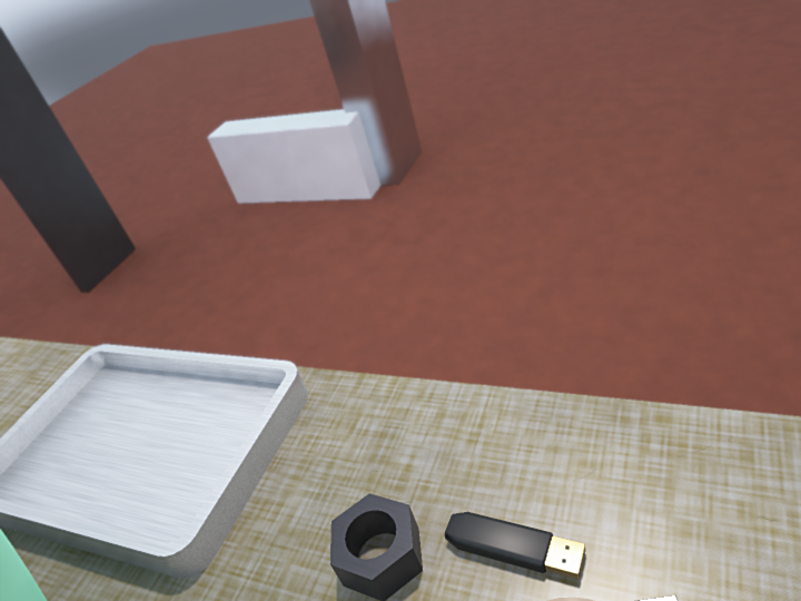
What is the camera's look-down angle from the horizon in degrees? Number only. 36
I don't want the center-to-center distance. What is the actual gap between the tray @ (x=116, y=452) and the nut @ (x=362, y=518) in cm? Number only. 5.6
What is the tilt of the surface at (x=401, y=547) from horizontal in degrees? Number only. 1
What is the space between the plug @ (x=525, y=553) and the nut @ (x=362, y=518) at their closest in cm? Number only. 1.1
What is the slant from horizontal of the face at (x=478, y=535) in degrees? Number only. 0
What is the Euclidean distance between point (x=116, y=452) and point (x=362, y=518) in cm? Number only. 15.6
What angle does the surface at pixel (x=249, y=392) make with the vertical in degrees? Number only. 90
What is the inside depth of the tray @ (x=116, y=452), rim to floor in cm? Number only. 1.2
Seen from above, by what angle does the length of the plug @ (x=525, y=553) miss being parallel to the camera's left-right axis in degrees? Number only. 24
